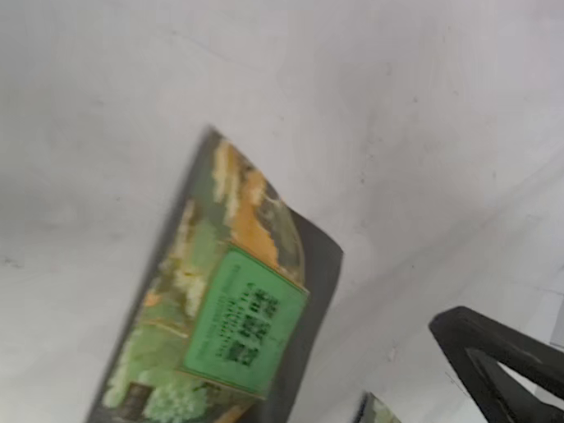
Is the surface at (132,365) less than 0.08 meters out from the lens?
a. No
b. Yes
a. No
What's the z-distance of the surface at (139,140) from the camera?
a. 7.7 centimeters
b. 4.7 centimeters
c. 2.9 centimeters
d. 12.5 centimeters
d. 12.5 centimeters
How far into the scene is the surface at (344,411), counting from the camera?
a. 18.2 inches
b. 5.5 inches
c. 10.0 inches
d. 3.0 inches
c. 10.0 inches
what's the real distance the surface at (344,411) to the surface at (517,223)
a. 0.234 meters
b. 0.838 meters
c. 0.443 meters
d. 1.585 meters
a. 0.234 meters
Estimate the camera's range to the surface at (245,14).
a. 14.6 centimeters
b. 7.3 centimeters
a. 14.6 centimeters
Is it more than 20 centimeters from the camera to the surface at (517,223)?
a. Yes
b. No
a. Yes
